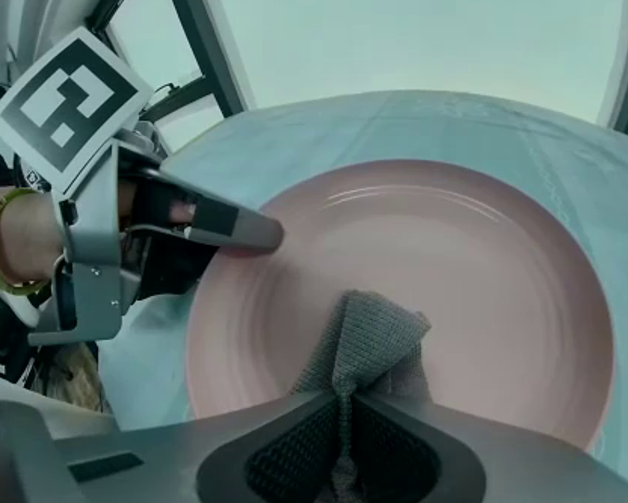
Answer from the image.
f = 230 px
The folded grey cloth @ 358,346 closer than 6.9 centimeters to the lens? no
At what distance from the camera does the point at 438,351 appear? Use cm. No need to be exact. 11
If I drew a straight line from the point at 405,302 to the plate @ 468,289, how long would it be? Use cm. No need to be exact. 5
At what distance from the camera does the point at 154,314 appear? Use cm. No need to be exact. 21
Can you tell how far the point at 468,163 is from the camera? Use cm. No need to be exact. 23
